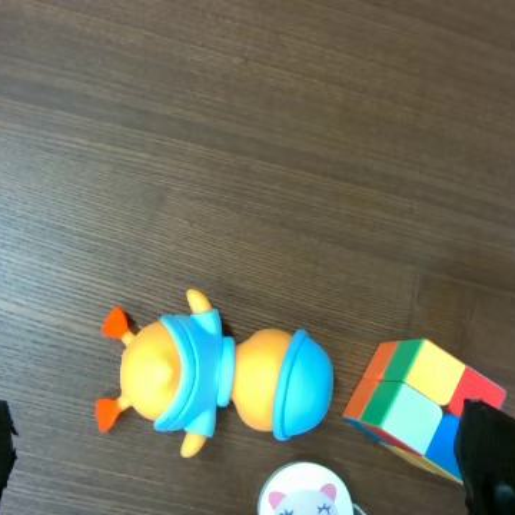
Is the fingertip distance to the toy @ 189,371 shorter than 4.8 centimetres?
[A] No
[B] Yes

A

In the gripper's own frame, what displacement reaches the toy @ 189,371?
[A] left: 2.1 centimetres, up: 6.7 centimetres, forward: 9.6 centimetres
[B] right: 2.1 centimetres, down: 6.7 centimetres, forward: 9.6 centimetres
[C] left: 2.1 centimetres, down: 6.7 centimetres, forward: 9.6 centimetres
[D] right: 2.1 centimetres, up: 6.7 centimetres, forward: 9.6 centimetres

C

